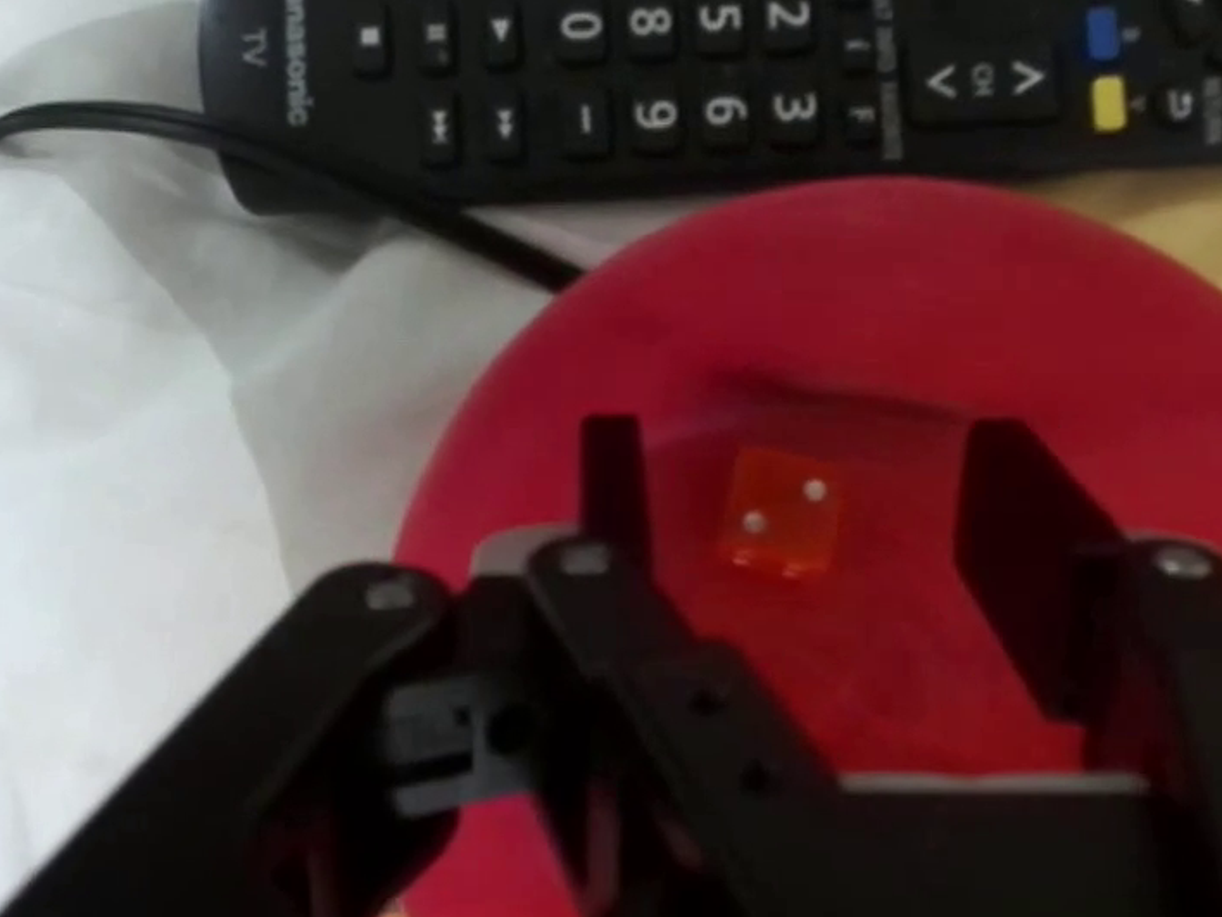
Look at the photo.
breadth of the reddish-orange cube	0.6in
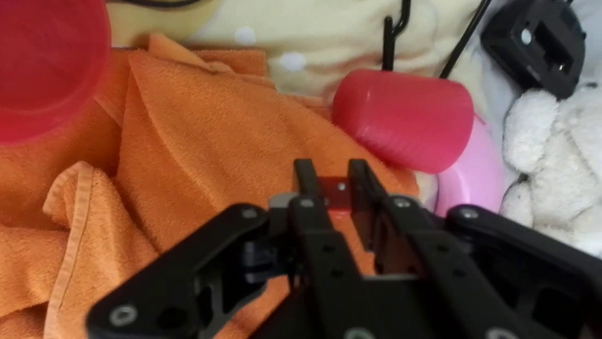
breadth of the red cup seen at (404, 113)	2.5in
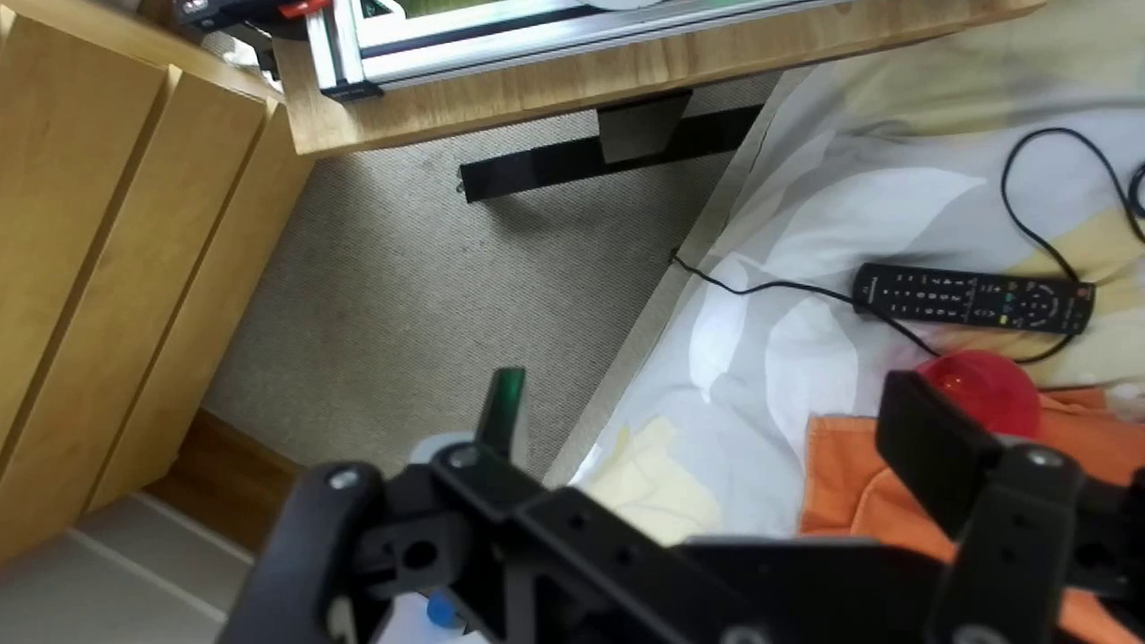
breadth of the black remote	1.9in
